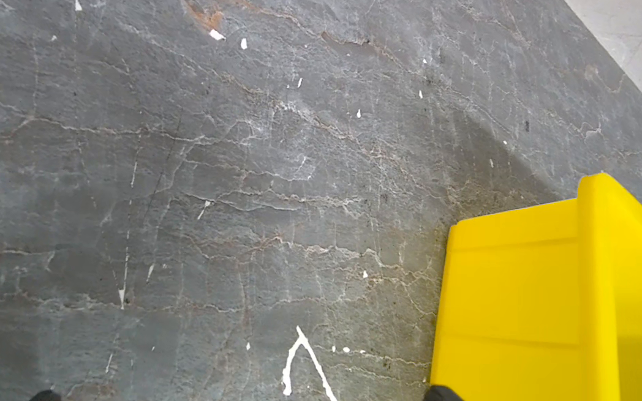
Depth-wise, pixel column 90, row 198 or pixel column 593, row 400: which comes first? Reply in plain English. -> That's pixel column 90, row 198.
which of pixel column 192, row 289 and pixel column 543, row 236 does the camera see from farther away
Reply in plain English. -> Pixel column 543, row 236 lies farther out.
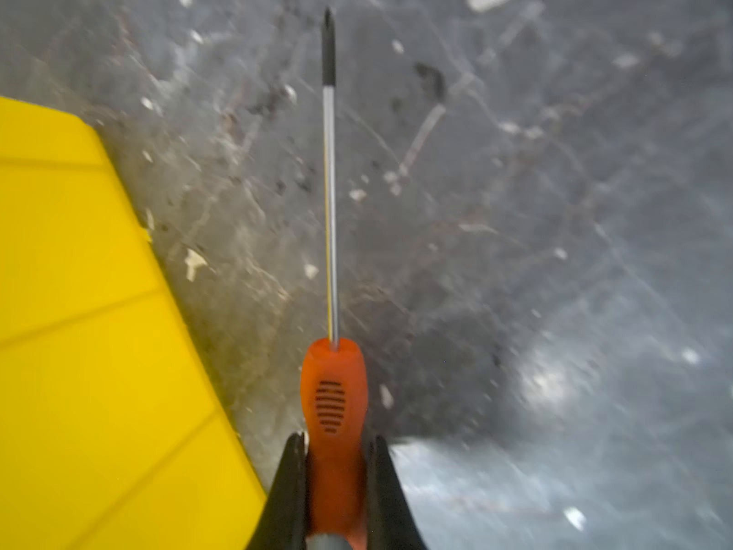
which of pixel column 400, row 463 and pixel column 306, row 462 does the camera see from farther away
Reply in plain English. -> Pixel column 400, row 463 lies farther out.
